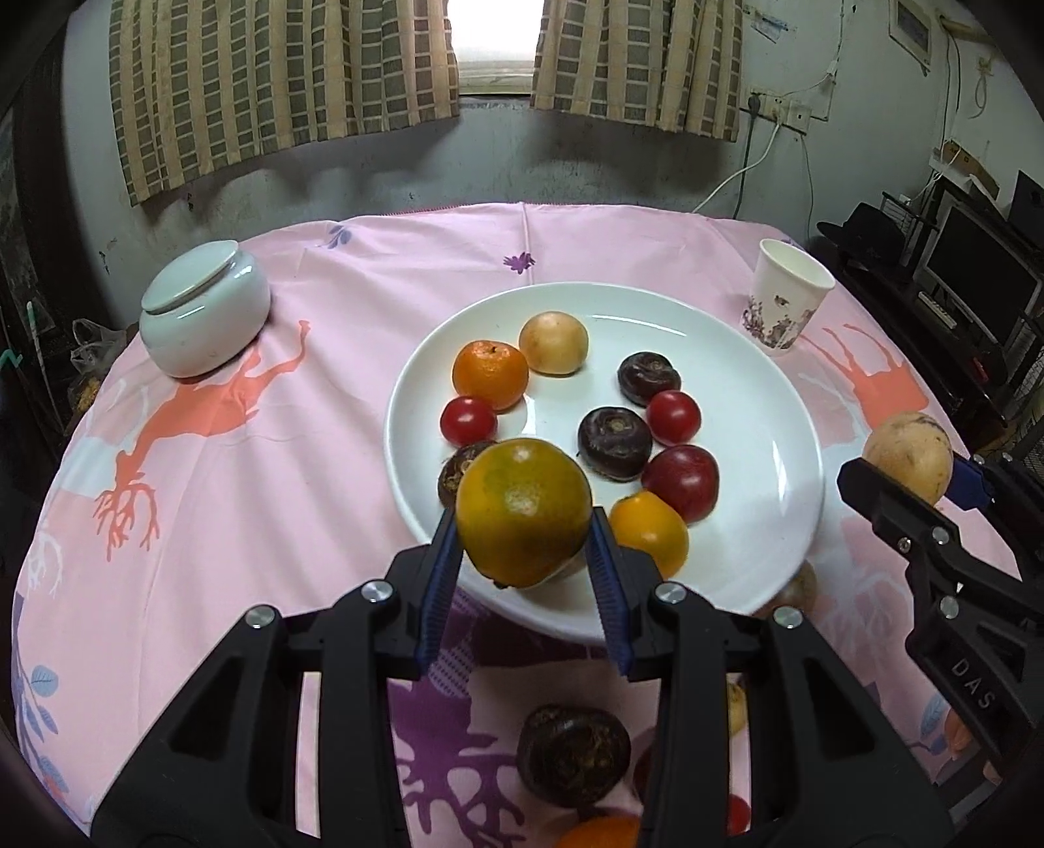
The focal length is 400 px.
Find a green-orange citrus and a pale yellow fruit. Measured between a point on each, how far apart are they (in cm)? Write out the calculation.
Green-orange citrus: at (523, 509), depth ≈ 9.7 cm
Pale yellow fruit: at (553, 343), depth ≈ 25.0 cm
Offset across the image ≈ 7.1 cm
Depth offset = 25.0 - 9.7 = 15.3 cm
Distance = sqrt(offset across the image^2 + depth offset^2) = sqrt(7.1^2 + 15.3^2) = 16.9 cm
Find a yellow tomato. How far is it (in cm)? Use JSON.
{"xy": [648, 532], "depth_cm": 15.3}
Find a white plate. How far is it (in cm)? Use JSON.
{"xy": [770, 522], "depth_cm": 18.5}
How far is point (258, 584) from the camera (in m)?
0.164
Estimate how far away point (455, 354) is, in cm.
25.3
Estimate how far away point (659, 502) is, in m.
0.161
